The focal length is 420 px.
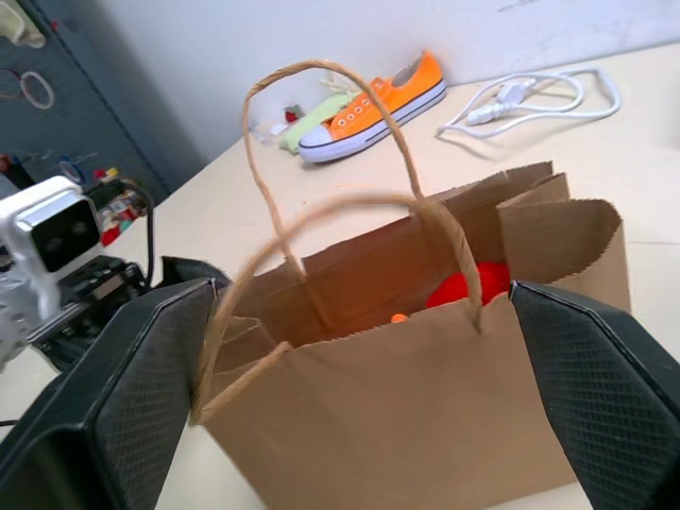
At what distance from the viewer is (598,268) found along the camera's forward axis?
0.452 feet

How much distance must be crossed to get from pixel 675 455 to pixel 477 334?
9.7cm

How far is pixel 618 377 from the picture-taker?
0.211 feet

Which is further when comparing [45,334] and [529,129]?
[529,129]

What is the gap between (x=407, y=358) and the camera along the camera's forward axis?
0.159m

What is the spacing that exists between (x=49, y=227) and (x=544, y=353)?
0.256 m

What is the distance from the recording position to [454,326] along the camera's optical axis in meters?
0.151

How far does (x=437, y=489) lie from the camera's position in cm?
20.0

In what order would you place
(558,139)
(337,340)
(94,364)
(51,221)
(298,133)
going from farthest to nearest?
(298,133), (558,139), (51,221), (337,340), (94,364)

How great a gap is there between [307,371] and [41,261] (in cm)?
18.7

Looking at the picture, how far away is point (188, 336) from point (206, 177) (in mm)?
890

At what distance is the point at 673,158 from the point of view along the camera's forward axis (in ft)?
1.208

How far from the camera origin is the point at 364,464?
188 millimetres

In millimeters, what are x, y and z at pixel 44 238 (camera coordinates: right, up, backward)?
(-164, 9, -237)

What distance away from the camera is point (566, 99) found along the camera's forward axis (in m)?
0.519

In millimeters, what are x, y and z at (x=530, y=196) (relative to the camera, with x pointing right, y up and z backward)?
(98, 29, -205)

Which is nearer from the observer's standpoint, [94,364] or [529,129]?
[94,364]

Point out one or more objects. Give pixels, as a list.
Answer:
- paper bag (426,405)
